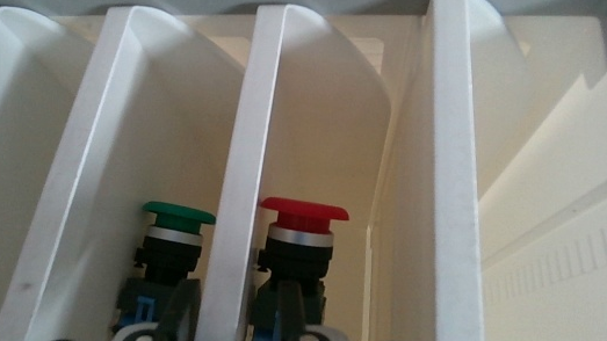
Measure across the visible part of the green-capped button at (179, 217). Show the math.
Real span: about 3.3 cm
Opposite edges: (144, 211), (206, 223)
Span in pixels = sqrt((206 - 144)^2 + (223 - 211)^2) = 63 px
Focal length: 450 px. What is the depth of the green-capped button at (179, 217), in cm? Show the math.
Depth = focal length * real span / span in pixels = 450 * 3.3 / 63 = 23.6 cm
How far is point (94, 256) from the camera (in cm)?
18.5
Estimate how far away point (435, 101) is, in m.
0.145
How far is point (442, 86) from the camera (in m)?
0.148
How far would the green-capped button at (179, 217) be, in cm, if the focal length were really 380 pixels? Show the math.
Depth = focal length * real span / span in pixels = 380 * 3.3 / 63 = 19.9 cm
